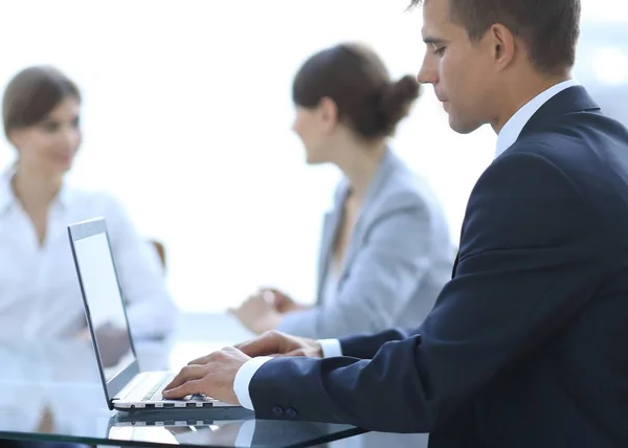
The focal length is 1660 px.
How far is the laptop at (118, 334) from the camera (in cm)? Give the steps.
Opposite edges: (70, 224), (198, 408)
True size ≈ 34.6 cm
Size in pixels = √((198 - 70)² + (408 - 224)²) = 224 px
Distance from the camera = focal length · true size / size in pixels = 1660 · 34.6 / 224 = 256.4 cm
